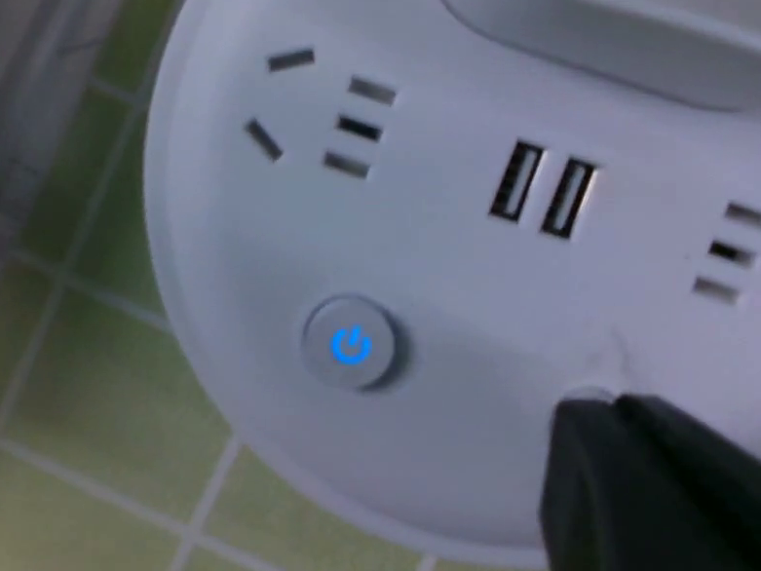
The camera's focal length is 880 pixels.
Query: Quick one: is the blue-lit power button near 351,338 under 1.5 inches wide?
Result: yes
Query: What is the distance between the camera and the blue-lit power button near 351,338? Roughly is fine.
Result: about 0.16 meters
